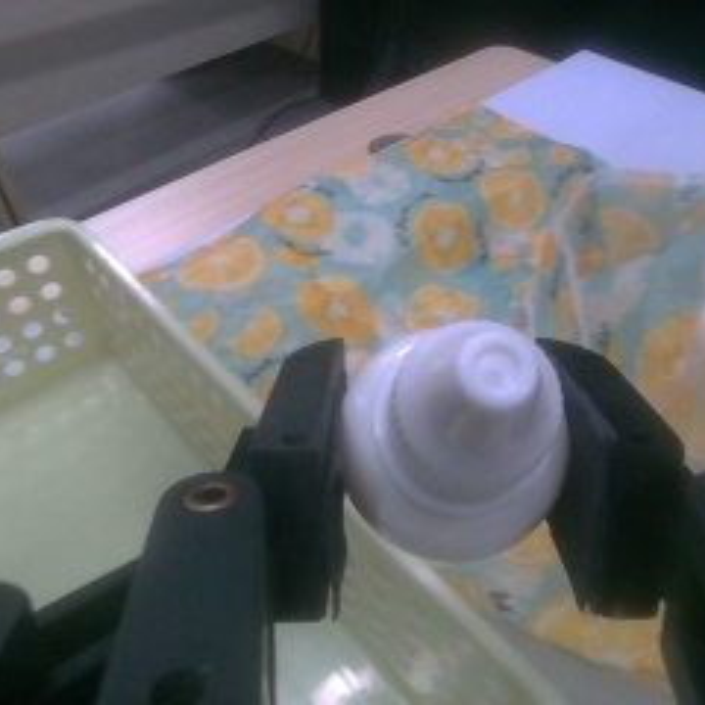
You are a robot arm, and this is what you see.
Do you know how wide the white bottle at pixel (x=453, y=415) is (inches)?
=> 1.1 inches
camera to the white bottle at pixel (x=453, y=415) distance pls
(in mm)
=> 71 millimetres
